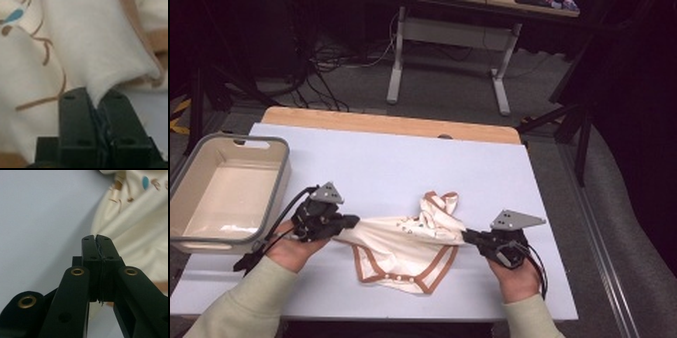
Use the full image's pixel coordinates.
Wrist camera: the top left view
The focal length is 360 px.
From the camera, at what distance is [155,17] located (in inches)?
7.68

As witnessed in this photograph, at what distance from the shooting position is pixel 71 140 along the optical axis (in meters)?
0.08

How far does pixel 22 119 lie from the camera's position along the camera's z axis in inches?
5.71

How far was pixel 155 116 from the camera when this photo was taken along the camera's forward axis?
19.1cm

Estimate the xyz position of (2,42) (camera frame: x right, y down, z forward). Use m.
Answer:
(-0.038, -0.020, 0.166)

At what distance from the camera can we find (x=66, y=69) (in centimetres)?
16.4

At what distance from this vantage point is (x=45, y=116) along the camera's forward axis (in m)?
0.15

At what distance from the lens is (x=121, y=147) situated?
0.08m

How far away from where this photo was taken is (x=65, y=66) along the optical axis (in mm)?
166

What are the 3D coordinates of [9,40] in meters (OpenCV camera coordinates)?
(-0.035, -0.020, 0.167)

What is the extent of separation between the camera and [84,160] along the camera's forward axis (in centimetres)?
7.8

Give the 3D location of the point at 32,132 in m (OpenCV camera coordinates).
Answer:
(-0.021, 0.019, 0.140)
